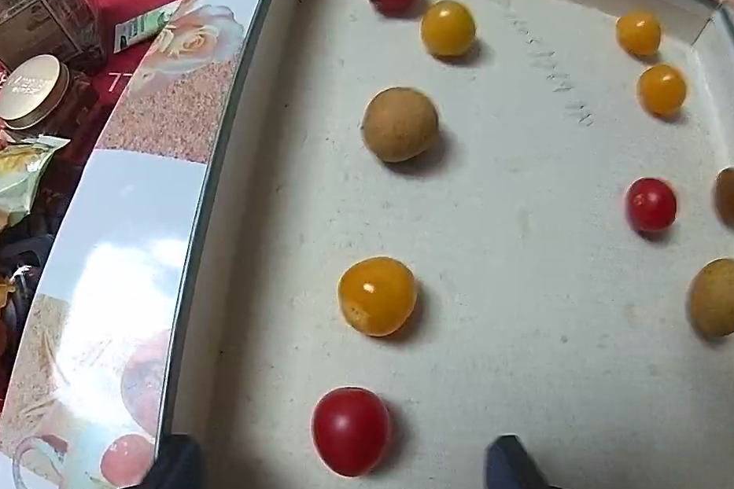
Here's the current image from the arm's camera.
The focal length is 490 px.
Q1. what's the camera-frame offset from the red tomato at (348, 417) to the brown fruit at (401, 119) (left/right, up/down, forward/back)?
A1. right: 1.7 centimetres, up: 8.6 centimetres, forward: 1.9 centimetres

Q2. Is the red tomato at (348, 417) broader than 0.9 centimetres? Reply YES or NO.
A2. YES

